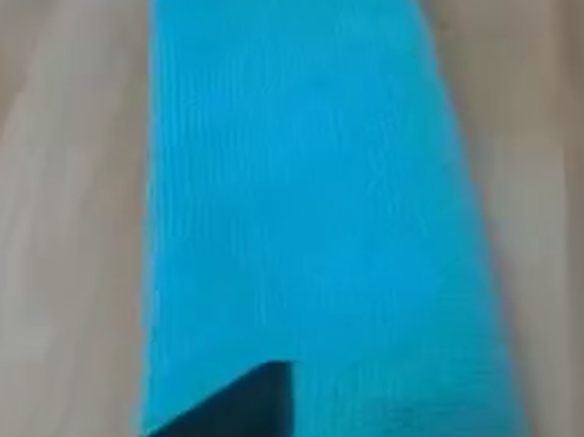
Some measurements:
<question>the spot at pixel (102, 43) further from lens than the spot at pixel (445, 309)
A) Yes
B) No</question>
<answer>A</answer>
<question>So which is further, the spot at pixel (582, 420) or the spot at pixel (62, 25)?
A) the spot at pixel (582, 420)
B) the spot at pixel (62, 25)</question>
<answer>B</answer>
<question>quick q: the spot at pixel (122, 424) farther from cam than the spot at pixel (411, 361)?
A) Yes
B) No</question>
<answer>A</answer>
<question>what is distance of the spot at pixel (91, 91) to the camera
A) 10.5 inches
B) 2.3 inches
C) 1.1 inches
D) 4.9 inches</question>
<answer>A</answer>
